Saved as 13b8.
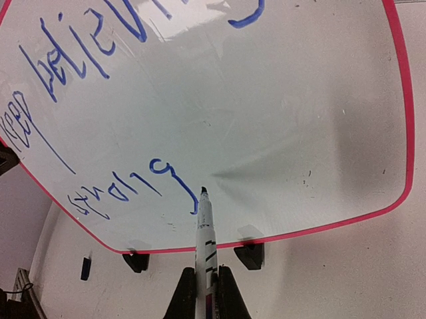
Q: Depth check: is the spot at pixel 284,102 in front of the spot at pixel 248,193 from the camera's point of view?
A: yep
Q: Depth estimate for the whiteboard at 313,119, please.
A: around 4.6 inches
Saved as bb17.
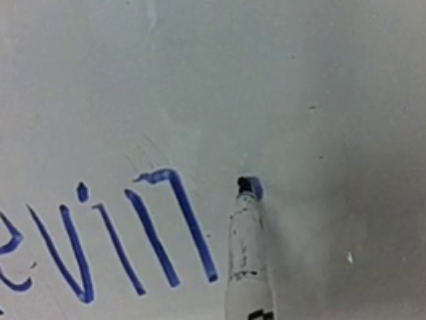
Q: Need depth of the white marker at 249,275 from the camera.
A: around 4.7 inches
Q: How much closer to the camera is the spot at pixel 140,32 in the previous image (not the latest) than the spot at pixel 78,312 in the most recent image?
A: 2.7 inches
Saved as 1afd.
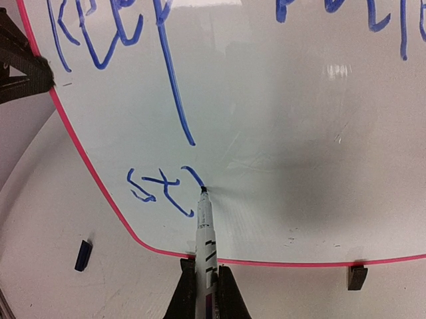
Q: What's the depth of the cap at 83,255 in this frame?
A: around 9.9 inches
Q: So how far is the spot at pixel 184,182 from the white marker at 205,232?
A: around 1.8 inches
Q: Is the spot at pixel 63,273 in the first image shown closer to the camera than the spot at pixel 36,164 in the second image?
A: nope
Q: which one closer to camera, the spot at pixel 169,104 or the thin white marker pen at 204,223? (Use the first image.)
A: the thin white marker pen at 204,223
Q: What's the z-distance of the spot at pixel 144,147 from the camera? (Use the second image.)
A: around 5.8 inches
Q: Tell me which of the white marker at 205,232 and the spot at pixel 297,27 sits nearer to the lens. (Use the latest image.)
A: the spot at pixel 297,27
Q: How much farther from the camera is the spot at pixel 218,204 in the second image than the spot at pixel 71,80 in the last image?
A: 1.4 inches
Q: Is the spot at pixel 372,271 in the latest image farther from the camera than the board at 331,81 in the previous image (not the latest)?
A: yep
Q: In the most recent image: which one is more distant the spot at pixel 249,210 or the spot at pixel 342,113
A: the spot at pixel 249,210
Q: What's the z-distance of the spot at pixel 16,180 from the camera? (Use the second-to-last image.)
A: around 6.1 inches
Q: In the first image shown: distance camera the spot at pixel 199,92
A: around 5.0 inches
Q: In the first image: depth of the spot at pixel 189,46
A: around 4.4 inches
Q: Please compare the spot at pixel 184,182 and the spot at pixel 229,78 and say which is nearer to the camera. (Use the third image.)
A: the spot at pixel 229,78
